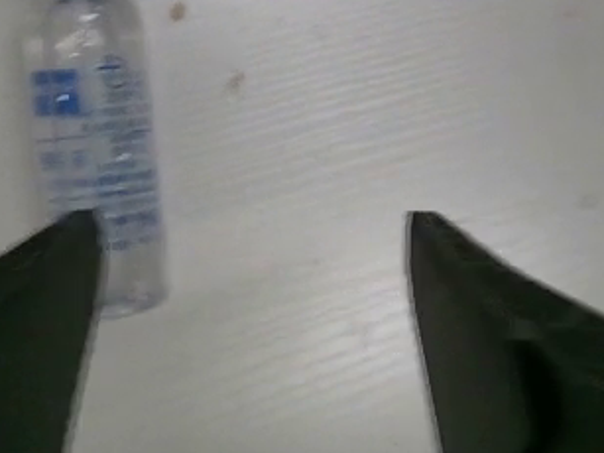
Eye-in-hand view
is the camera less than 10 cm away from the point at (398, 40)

no

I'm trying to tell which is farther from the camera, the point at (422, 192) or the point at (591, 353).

point at (422, 192)

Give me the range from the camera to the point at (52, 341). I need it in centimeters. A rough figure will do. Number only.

12

